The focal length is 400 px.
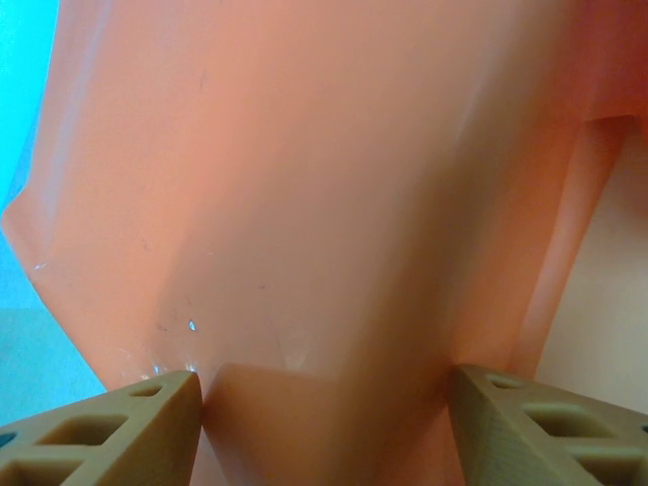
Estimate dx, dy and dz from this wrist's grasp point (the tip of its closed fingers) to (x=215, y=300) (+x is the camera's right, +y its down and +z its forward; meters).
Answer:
(-0.026, -0.020, 0.002)

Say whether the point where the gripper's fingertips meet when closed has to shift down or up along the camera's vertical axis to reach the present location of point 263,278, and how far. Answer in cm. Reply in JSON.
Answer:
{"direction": "up", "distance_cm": 2.6}

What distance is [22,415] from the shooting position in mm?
330

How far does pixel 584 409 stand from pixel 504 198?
4.0cm

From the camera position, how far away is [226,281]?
0.09 m

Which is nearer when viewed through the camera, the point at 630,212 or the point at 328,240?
the point at 328,240

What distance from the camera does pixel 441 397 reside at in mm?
84

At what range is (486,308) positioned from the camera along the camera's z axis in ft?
0.28

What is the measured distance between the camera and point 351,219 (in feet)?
0.25

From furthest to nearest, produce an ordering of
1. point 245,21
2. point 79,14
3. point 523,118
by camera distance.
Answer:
point 79,14 > point 245,21 > point 523,118

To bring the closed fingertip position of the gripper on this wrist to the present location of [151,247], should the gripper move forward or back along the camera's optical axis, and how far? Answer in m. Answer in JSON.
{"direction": "forward", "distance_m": 0.020}

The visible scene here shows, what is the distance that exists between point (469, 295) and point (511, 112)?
3.5 cm

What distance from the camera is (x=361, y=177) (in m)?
0.08

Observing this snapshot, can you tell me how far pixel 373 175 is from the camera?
7.6cm

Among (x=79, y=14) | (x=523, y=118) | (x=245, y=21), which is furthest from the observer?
(x=79, y=14)

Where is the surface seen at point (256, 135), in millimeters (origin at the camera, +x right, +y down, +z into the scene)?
(-15, -25, 95)

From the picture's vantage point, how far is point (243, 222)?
0.307ft

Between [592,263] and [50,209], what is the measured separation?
19.2 cm

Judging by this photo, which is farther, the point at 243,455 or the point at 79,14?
the point at 79,14

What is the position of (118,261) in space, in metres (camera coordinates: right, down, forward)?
(-0.063, 0.007, 0.123)

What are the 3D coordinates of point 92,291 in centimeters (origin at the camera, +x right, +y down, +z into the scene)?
(-7.6, 1.7, 13.0)

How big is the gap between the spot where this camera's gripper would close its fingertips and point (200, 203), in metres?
0.06

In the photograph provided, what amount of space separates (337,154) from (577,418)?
6.6 centimetres

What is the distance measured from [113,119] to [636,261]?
0.17 meters

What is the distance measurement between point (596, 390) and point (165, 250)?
124mm

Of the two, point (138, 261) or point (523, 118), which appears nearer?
point (523, 118)

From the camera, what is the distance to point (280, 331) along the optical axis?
3.26 inches
